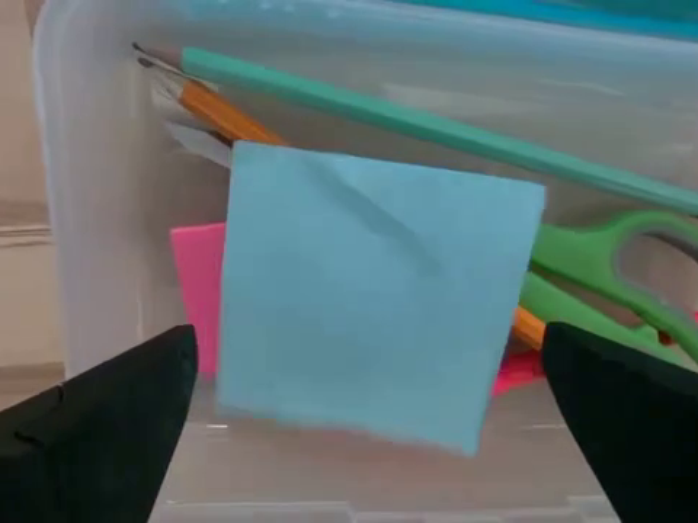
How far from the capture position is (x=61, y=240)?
132 mm

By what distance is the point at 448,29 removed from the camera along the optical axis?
5.23 inches

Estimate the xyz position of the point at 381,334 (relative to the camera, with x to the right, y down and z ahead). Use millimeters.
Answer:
(8, 19, 123)

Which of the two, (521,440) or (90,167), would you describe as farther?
(521,440)

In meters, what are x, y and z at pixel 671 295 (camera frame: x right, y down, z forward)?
(0.111, 0.012, 0.166)

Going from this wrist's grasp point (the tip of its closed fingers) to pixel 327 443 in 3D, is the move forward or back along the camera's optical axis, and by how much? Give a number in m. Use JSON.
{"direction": "forward", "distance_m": 0.055}

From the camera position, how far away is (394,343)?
12.4 centimetres

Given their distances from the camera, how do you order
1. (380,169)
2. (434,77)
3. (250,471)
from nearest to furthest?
1. (380,169)
2. (434,77)
3. (250,471)

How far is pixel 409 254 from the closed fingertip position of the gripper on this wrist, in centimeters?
2.4

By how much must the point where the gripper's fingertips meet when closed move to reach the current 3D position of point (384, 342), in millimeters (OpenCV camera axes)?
(3, 2, 14)

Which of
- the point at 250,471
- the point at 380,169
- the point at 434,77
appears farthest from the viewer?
the point at 250,471

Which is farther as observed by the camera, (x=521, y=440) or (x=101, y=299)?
(x=521, y=440)

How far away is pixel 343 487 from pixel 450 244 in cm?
10.4

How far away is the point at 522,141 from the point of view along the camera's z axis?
0.14 metres

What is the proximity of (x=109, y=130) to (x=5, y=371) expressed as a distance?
8.1 centimetres

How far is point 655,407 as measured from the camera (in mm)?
76

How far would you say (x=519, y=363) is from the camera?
0.15 metres

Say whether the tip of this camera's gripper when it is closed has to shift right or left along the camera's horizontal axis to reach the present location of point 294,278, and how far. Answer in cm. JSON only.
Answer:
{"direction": "left", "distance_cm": 2.0}

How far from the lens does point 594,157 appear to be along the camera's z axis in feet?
0.50

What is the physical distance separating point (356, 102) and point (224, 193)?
4.5cm

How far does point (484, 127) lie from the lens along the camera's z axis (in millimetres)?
143

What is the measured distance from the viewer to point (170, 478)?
158 millimetres

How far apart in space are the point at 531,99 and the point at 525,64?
0.01m

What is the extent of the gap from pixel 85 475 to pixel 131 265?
0.270ft

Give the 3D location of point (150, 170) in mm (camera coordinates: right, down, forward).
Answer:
(-56, -25, 131)

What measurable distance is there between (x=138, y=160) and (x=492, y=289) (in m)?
0.10
